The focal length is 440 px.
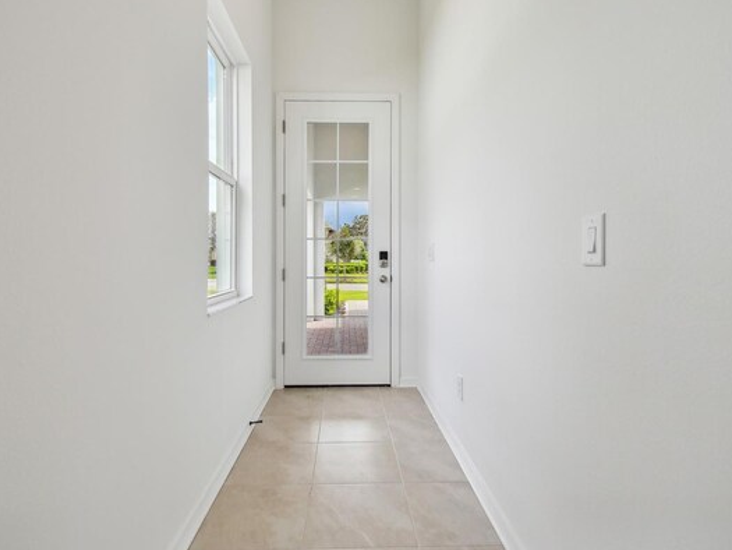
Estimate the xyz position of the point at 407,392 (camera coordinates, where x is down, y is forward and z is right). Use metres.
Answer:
(0.85, 3.22, 0.30)

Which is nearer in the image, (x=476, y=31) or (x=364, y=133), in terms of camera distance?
(x=476, y=31)

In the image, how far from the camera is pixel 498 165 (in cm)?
166

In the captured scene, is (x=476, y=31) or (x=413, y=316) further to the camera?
(x=413, y=316)

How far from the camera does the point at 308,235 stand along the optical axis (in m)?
3.29

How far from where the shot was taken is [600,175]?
3.26 ft

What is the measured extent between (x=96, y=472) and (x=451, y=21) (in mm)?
2490

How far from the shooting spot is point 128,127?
1122 mm

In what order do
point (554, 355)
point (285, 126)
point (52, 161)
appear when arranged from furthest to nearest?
point (285, 126) → point (554, 355) → point (52, 161)

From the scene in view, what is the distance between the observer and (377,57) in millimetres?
3268

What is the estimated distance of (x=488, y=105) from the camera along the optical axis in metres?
1.77

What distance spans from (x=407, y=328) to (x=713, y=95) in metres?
2.76

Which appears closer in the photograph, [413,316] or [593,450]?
[593,450]

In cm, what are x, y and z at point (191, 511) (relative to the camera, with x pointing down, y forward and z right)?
(85, 158, -63)

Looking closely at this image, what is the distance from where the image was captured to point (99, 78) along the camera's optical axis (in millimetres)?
977

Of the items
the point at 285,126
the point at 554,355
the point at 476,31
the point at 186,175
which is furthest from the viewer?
the point at 285,126

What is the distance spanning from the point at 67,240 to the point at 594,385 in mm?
1174

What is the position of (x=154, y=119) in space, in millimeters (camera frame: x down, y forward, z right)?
(-462, 1277, -630)

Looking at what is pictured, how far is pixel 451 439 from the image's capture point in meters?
2.35

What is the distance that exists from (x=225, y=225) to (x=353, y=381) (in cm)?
157

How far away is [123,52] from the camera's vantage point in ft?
3.55

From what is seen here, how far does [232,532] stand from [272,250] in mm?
1975

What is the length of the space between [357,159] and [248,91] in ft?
3.26
